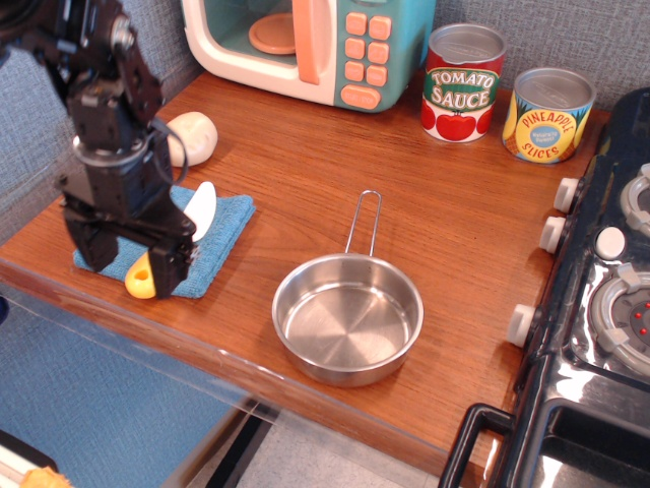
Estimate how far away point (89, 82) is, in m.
0.333
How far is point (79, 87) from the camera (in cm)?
32.9
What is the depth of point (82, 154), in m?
0.343
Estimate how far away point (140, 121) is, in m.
0.339
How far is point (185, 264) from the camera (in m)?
0.414
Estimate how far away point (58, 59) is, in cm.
29.7
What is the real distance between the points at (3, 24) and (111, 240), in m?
0.218
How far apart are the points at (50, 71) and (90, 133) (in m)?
0.038
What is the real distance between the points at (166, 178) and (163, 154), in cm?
1.9
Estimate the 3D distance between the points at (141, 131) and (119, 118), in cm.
3.2
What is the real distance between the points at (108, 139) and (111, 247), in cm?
11.6
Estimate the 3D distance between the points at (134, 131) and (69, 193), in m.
0.083
